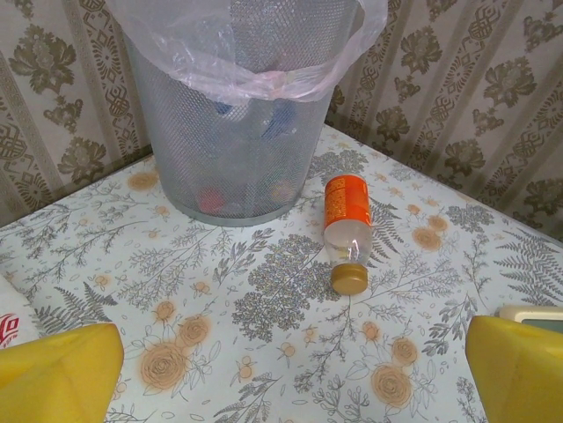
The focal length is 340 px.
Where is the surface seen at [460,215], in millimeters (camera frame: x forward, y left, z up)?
(519, -268, -5)

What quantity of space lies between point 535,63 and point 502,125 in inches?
3.77

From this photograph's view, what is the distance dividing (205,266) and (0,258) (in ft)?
0.739

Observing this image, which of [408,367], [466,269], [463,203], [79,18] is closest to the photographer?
[408,367]

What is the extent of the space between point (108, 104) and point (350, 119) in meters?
0.446

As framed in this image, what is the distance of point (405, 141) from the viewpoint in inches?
25.73

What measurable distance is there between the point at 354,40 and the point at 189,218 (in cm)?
28.8

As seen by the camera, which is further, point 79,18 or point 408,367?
point 79,18

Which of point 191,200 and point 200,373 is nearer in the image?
point 200,373

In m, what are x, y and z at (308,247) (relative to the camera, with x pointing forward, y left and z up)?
(0.441, -0.031, -0.045)

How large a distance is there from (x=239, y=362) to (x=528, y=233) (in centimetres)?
45.9

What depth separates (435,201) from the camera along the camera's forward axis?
21.09 inches

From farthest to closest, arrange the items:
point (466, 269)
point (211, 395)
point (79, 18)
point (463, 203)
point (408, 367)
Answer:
point (463, 203) > point (466, 269) > point (79, 18) > point (408, 367) > point (211, 395)

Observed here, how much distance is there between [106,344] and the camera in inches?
3.47

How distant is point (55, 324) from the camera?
33.5 centimetres

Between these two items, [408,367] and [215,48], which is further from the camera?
[408,367]

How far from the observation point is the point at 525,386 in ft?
0.233

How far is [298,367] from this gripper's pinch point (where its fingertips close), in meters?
0.268

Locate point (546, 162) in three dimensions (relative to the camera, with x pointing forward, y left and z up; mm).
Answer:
(523, -405, 76)

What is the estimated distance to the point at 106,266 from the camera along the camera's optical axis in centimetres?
38.6

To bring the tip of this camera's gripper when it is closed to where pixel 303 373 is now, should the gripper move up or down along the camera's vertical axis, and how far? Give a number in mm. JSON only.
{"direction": "down", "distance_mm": 122}

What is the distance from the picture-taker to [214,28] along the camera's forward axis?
10.00 inches

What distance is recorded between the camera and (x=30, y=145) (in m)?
0.408

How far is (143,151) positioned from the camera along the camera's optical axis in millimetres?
553

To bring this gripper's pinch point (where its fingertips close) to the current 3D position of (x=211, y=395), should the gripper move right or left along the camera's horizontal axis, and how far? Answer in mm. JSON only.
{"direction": "left", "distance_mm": 68}

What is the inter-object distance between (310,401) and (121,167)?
0.430 meters

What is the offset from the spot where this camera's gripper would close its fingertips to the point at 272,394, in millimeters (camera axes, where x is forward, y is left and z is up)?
(220, 13, -133)
